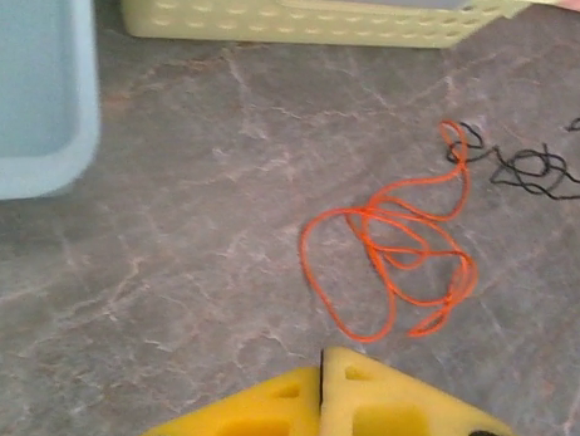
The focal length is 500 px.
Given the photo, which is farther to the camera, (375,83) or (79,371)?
(375,83)

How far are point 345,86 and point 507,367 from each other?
0.608 ft

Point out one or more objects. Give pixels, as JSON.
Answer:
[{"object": "orange cable", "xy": [389, 256]}, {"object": "black cable", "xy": [531, 162]}]

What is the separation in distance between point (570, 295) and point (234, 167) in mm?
229

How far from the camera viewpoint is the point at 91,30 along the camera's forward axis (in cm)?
14.1

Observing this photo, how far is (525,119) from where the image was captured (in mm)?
316

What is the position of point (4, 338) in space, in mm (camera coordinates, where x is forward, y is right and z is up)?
(198, -110, -46)

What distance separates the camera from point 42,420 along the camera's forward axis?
199 millimetres

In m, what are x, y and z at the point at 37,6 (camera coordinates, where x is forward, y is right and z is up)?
(0.215, -0.110, 0.092)

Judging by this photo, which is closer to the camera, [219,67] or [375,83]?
[219,67]

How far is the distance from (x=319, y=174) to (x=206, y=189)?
5.9cm

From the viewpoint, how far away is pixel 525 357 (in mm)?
286

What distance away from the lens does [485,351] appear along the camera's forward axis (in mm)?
277

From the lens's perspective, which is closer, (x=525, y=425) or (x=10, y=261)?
(x=10, y=261)

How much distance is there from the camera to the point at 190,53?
0.240 m

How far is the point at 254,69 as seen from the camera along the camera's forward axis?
25.1cm

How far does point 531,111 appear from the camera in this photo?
31.9 centimetres

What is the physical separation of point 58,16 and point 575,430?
1.167ft
